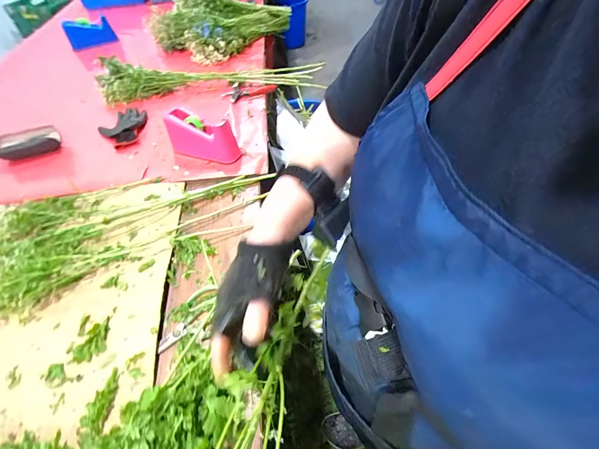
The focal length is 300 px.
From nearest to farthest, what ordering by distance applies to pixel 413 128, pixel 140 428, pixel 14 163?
pixel 413 128 < pixel 140 428 < pixel 14 163

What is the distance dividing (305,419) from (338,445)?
5.32 inches

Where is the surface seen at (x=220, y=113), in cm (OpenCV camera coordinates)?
(-29.6, -41.7, 111.9)

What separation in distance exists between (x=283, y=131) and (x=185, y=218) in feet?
2.109

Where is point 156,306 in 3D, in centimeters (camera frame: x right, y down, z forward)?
(-27.0, 15.5, 56.5)

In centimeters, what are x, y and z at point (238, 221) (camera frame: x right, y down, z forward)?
(-14.2, -0.7, 69.8)

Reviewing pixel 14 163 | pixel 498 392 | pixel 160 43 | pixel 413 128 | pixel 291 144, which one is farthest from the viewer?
pixel 160 43

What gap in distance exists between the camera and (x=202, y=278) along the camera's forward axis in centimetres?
60.5

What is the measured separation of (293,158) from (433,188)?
3.599ft

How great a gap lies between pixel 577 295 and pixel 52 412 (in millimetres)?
660

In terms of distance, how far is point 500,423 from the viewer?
146mm

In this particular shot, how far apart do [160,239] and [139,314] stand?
0.546ft

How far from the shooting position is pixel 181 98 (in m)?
1.105

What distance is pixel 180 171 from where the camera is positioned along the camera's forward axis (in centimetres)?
80.9

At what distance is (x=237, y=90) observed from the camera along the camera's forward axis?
41.97 inches

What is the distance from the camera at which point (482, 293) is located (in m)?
0.143

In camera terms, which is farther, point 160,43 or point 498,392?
point 160,43

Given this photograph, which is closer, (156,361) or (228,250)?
(156,361)

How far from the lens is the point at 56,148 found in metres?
0.915

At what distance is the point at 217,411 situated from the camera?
396mm

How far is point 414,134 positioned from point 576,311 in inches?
4.65

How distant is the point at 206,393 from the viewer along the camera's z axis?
1.337 ft

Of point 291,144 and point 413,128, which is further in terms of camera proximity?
point 291,144
